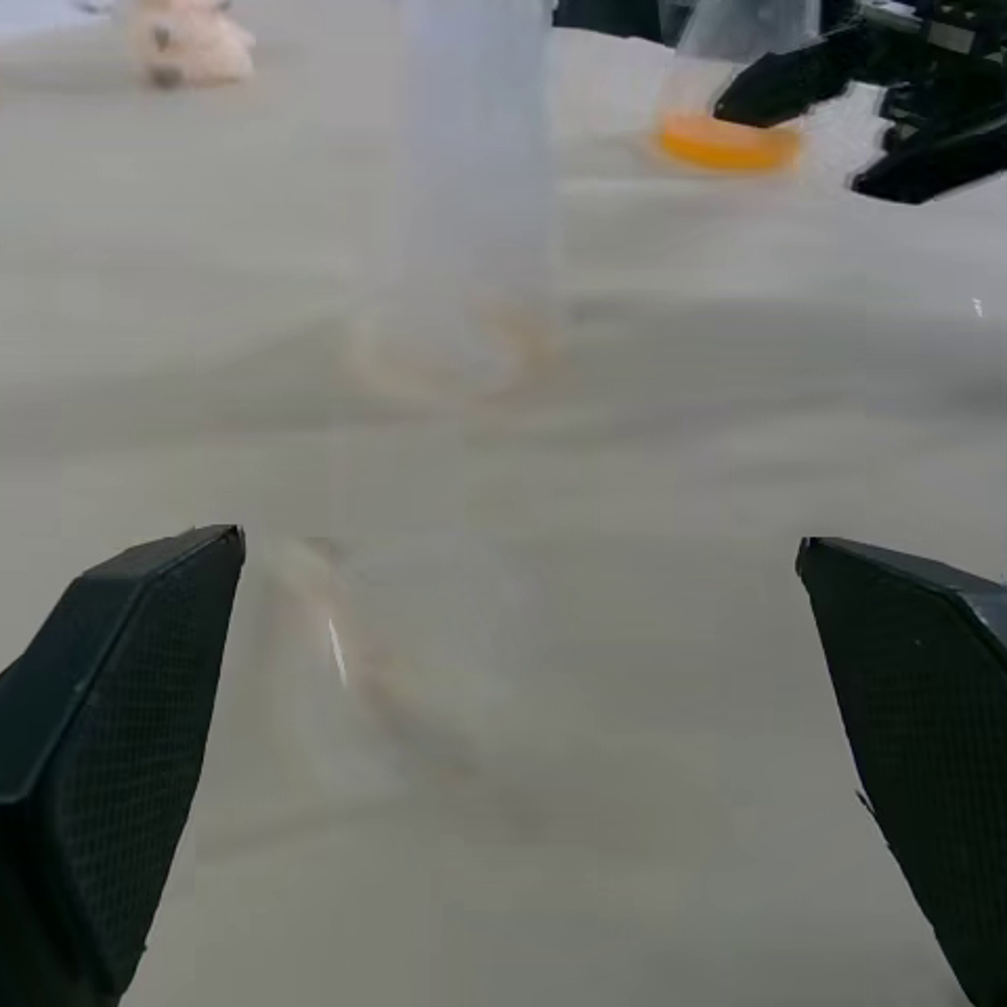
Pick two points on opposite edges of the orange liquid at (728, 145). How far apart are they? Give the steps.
Real size ≈ 8.9 cm
Edge pixels: (657, 133), (794, 156)
Size in pixels = √((794 − 657)² + (156 − 133)²) = 139 px
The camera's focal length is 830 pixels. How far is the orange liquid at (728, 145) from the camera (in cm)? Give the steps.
Distance from the camera = focal length × real size ÷ size in pixels = 830 × 8.9 ÷ 139 = 53.1 cm
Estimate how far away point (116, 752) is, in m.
0.07
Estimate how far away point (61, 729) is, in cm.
5.9
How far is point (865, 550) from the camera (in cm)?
9.0
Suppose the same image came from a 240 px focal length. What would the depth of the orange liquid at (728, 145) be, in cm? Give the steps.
Distance from the camera = focal length × real size ÷ size in pixels = 240 × 8.9 ÷ 139 = 15.4 cm
